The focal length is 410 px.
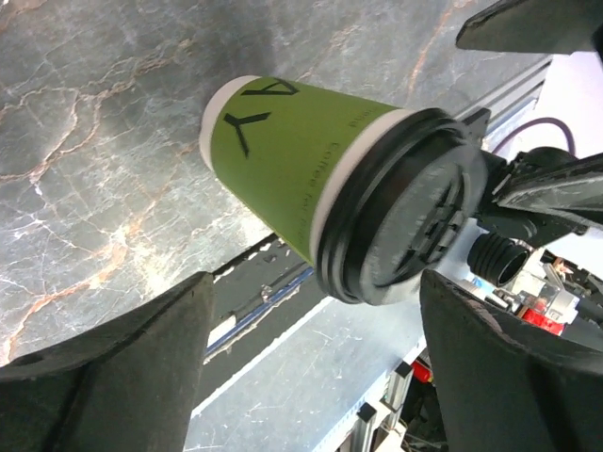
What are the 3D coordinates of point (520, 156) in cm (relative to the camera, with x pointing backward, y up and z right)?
(-41.2, 7.2, 22.8)

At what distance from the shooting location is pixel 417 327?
2.418 ft

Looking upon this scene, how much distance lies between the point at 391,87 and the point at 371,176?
0.209 metres

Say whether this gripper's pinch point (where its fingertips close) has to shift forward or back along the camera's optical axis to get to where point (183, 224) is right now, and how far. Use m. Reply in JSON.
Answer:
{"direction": "forward", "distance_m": 0.087}

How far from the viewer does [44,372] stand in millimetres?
63

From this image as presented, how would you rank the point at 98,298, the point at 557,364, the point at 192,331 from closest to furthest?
the point at 557,364, the point at 192,331, the point at 98,298

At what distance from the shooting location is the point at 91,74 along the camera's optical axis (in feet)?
0.543

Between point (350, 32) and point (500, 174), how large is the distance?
0.228 m

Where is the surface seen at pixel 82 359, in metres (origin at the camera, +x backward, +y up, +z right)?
(-0.073, -0.024, -0.039)

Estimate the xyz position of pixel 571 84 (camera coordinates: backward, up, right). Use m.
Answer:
(-0.589, 0.213, 0.406)

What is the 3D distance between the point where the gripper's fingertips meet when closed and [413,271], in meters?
0.056

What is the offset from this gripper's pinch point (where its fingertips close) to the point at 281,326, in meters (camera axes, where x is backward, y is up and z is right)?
(-0.217, -0.071, -0.023)

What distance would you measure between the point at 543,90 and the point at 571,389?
702mm

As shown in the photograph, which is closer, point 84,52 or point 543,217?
point 84,52

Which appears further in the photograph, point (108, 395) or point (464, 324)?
point (464, 324)

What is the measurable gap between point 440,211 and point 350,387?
50.5 cm

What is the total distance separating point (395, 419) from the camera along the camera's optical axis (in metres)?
0.868

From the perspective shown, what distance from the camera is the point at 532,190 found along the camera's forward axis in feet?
0.489

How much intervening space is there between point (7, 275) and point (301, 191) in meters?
0.133

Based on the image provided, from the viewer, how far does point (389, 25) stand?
28.2cm

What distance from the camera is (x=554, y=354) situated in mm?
71

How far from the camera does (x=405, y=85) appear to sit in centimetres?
33.3

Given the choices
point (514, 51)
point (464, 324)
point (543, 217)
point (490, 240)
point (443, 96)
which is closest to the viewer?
point (464, 324)

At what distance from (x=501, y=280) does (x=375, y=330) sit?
31.7cm

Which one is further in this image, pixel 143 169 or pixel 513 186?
pixel 143 169

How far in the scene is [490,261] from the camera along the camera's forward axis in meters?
0.719

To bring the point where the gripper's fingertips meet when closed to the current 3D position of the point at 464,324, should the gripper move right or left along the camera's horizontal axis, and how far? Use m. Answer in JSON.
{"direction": "right", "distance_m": 0.034}
